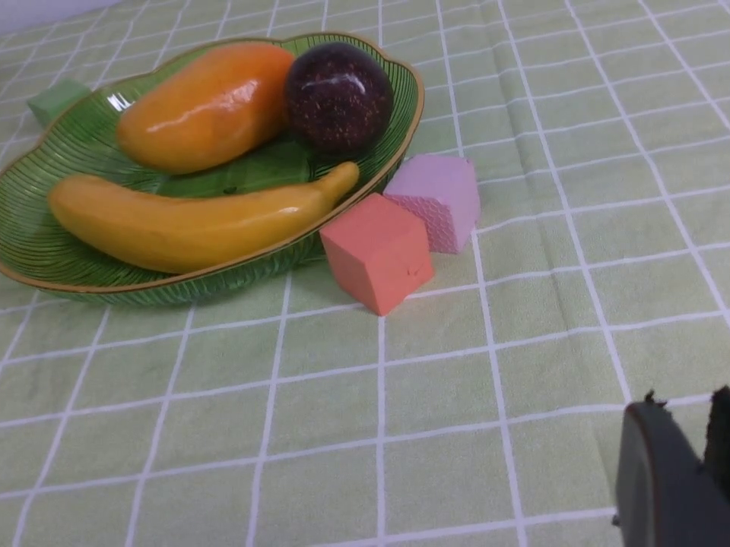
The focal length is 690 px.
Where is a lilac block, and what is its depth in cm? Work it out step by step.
Pixel: (433, 188)
Endpoints: (410, 158), (471, 230)
Span in the image = sqrt((471 - 410)^2 + (230 - 158)^2) = 94 px
Actual span ≈ 4.7 cm
Depth = focal length * actual span / span in the image = 690 * 4.7 / 94 = 34.5 cm
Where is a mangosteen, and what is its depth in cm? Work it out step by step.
Pixel: (338, 82)
Endpoints: (328, 42), (350, 156)
Span in the image = sqrt((350 - 328)^2 + (156 - 42)^2) = 116 px
Actual span ≈ 6.1 cm
Depth = focal length * actual span / span in the image = 690 * 6.1 / 116 = 36.3 cm
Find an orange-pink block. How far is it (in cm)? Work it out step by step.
Pixel: (375, 238)
Endpoints: (346, 211), (412, 292)
Span in the image = sqrt((412 - 346)^2 + (292 - 211)^2) = 104 px
Actual span ≈ 4.8 cm
Depth = focal length * actual span / span in the image = 690 * 4.8 / 104 = 31.8 cm
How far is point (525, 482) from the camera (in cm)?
24.4
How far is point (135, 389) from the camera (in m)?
0.314
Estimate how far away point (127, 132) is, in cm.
39.4
